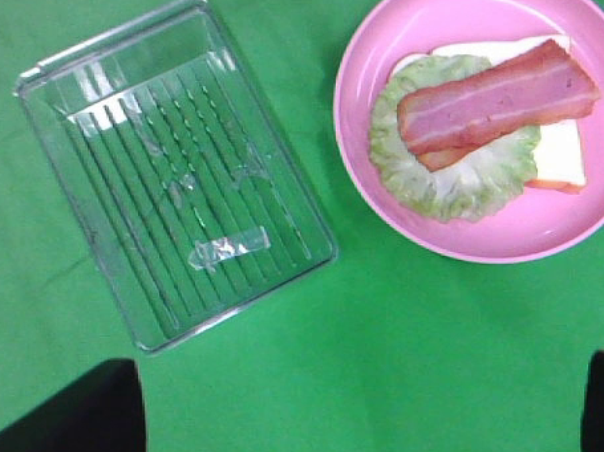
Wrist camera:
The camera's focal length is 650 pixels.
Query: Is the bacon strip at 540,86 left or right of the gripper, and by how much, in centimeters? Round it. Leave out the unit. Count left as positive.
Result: -12
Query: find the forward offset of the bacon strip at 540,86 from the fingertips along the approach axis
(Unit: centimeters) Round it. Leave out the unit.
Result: 34
